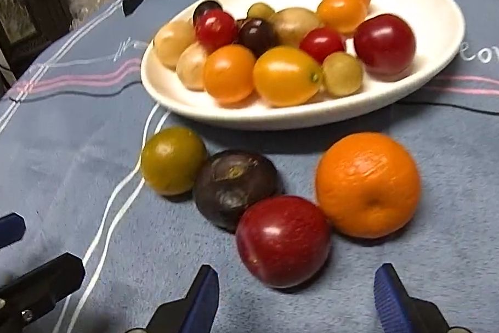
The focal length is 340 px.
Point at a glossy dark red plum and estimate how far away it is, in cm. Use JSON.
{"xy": [283, 240], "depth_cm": 12.4}
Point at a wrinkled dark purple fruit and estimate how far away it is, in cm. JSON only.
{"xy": [234, 185], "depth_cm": 15.7}
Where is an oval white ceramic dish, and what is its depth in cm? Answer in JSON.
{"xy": [434, 10], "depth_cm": 23.1}
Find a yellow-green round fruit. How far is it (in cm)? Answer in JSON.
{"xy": [173, 160], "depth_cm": 16.8}
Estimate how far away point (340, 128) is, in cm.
19.6
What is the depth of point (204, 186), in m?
0.160
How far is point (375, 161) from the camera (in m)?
0.128
